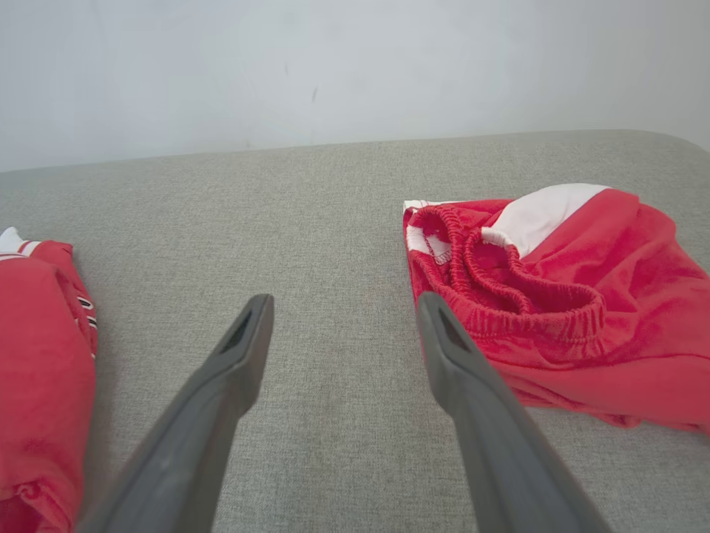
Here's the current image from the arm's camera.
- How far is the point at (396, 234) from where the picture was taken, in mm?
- From the viewpoint of this photo, the point at (396, 234) is 261 millimetres away.
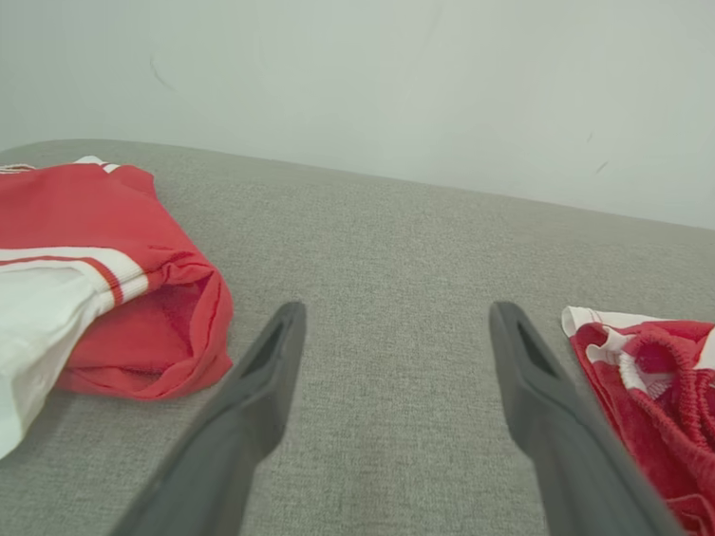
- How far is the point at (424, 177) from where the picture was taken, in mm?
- From the viewpoint of this photo, the point at (424, 177) is 602 millimetres away.
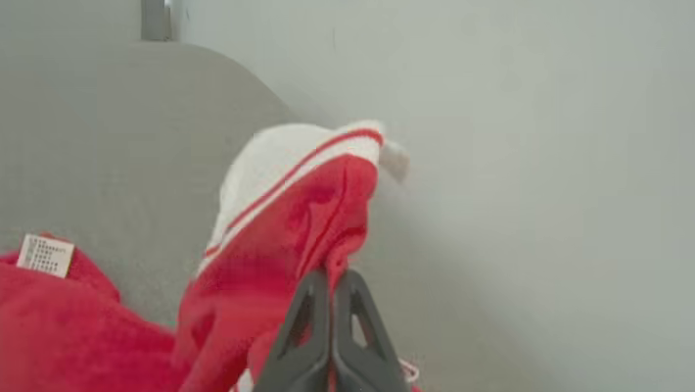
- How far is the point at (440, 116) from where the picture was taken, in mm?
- From the viewpoint of this photo, the point at (440, 116) is 528 millimetres away.
